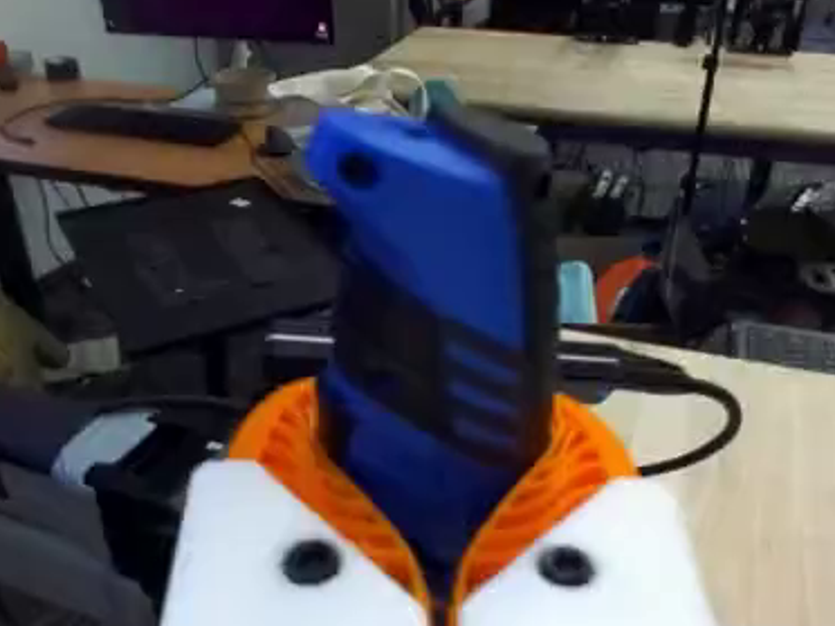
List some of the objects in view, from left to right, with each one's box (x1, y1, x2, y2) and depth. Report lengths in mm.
black keyboard: [45, 103, 240, 148]; 1667 mm
black computer mouse: [258, 126, 296, 157]; 1520 mm

